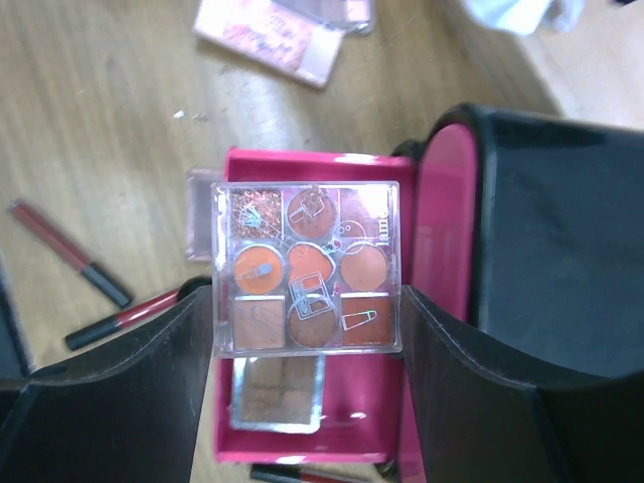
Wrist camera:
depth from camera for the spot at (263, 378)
roughly 22.8 centimetres
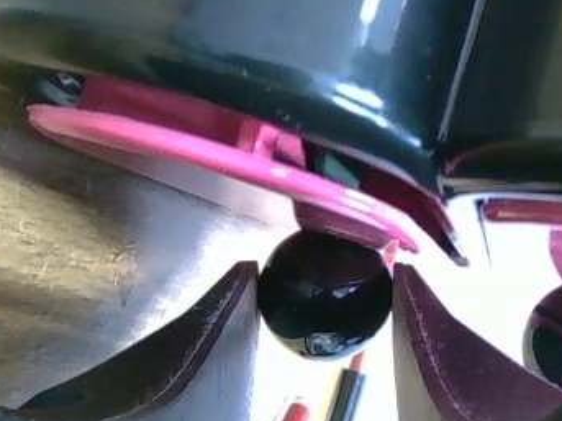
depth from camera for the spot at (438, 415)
roughly 6.6 centimetres
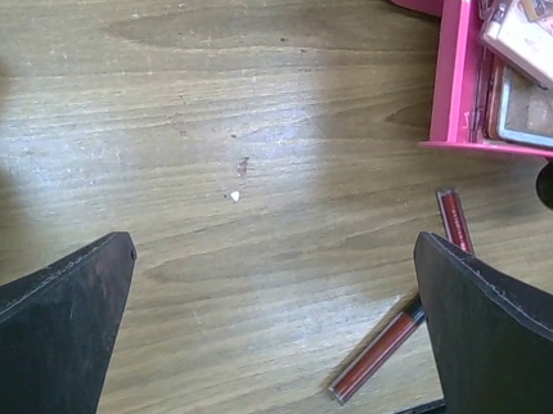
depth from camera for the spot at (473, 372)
roughly 10.4 centimetres
